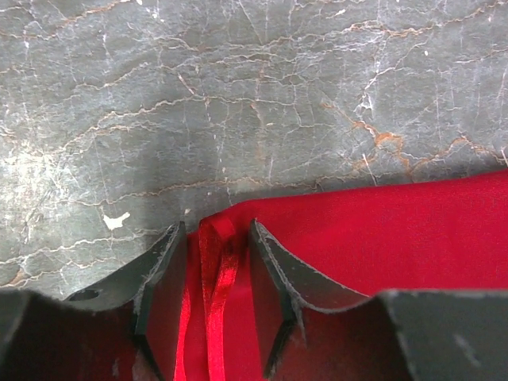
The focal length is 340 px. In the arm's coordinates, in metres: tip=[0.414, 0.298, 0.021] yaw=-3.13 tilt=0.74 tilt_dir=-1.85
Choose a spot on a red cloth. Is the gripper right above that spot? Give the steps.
Red cloth: at (462, 233)
Spot straight below the gripper: (216, 228)
Gap right in the picture: about 0.144 m
Gap up in the picture: about -0.016 m
Picture right, in the arm's axes = (cos(yaw), sin(yaw)) = (cos(-3.13), sin(-3.13)) = (-1.000, -0.012)
Picture up, in the arm's axes = (-sin(yaw), cos(yaw)) = (0.012, -1.000)
Move = gap right * picture right + gap up * picture up = 0.144 * (-1.000, -0.012) + (-0.016) * (0.012, -1.000) = (-0.144, 0.014) m
Goal = tip + move = (0.414, 0.298) + (-0.144, 0.014) = (0.270, 0.312) m
Distance to move = sqrt((-0.144)^2 + 0.014^2) = 0.145 m
Lined up (within 0.02 m)? 0.145 >= 0.02, so no
